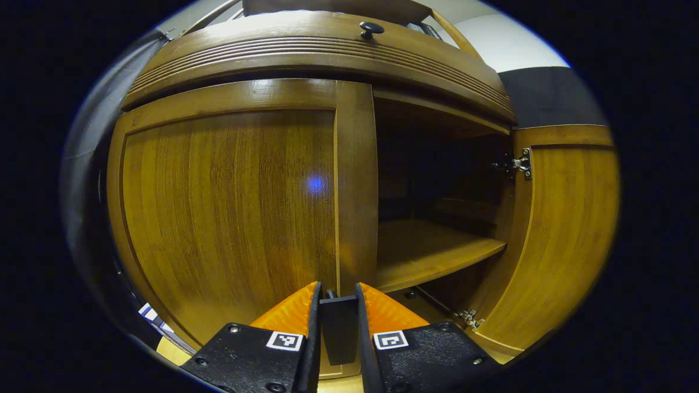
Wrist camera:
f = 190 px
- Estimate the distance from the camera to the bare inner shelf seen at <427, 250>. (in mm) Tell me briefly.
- Looks like 262 mm.
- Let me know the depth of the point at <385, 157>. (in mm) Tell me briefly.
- The depth is 475 mm.
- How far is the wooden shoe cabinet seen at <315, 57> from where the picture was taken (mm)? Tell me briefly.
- Close to 114 mm.
